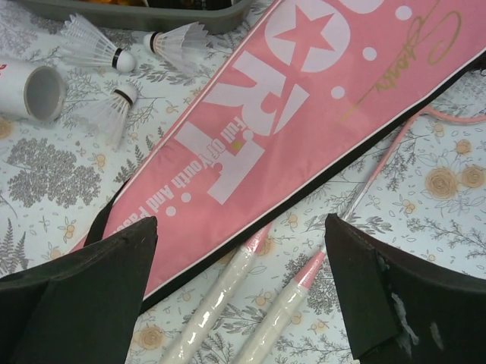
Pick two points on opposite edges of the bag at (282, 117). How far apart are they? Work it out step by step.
Real span ≈ 19.6 cm
Opposite edges: (233, 53), (329, 178)
Apparent span = √((329 − 233)² + (178 − 53)²) = 158 px
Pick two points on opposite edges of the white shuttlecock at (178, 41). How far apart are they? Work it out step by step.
Real span ≈ 5.2 cm
Opposite edges: (167, 60), (190, 23)
Apparent span = √((190 − 167)² + (60 − 23)²) = 44 px
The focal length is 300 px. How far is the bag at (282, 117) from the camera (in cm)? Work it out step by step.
Distance = focal length × real span ÷ apparent span = 300 × 19.6 ÷ 158 = 37.2 cm
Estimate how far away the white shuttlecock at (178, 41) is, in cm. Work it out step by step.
Distance = focal length × real span ÷ apparent span = 300 × 5.2 ÷ 44 = 35.5 cm
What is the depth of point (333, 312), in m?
0.355
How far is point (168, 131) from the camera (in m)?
0.373
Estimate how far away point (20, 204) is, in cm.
37.6
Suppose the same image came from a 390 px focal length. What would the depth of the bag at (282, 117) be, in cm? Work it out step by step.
Distance = focal length × real span ÷ apparent span = 390 × 19.6 ÷ 158 = 48.4 cm
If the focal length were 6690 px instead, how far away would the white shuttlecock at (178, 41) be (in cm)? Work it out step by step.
Distance = focal length × real span ÷ apparent span = 6690 × 5.2 ÷ 44 = 790.6 cm
